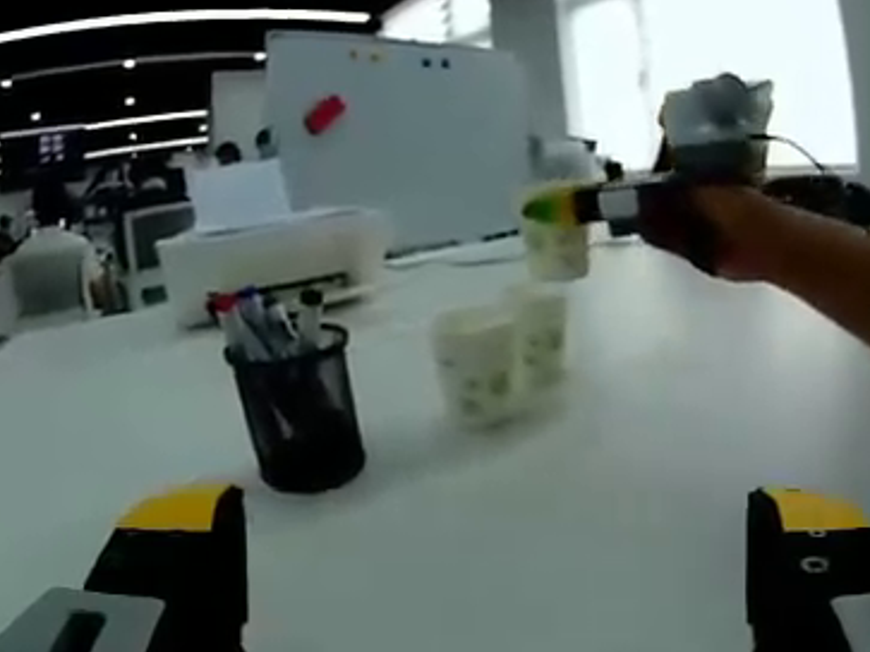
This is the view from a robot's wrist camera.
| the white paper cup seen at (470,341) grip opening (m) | 0.058 |
